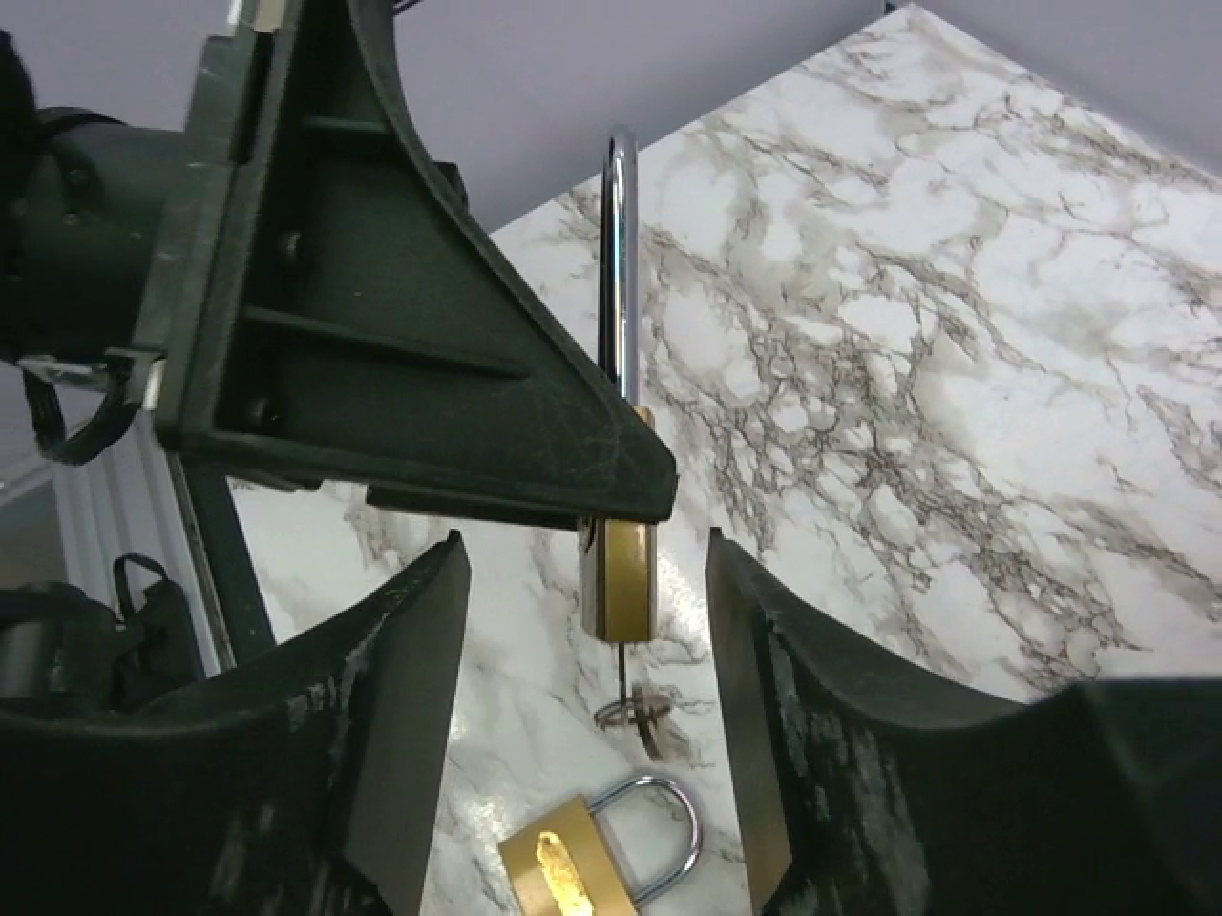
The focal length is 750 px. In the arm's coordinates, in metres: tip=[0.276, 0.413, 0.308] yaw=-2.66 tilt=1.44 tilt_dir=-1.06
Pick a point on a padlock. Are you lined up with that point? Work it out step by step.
Padlock: at (562, 869)
Going straight down, the gripper lands at: (585, 561)
Offset right in the picture ≈ -0.071 m
Offset up in the picture ≈ -0.037 m
Picture right, in the arm's axes = (cos(yaw), sin(yaw)) = (cos(-2.66), sin(-2.66)) = (-0.886, -0.463)
Picture up, in the arm's axes = (-sin(yaw), cos(yaw)) = (0.463, -0.886)
Move = offset right * picture right + offset up * picture up = -0.071 * (-0.886, -0.463) + (-0.037) * (0.463, -0.886) = (0.046, 0.066) m
Target = tip + move = (0.276, 0.413) + (0.046, 0.066) = (0.322, 0.479) m
Length of the move = sqrt(0.046^2 + 0.066^2) = 0.080 m
Lined up (within 0.02 m)? 0.080 >= 0.02, so no
